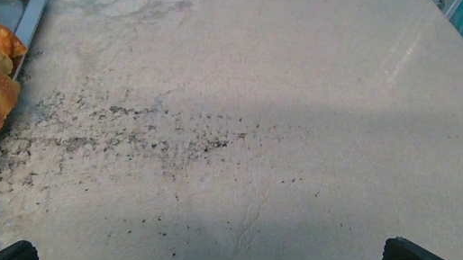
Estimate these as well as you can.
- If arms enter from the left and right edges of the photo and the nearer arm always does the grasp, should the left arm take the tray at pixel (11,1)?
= yes
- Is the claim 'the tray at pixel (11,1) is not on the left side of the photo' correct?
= no
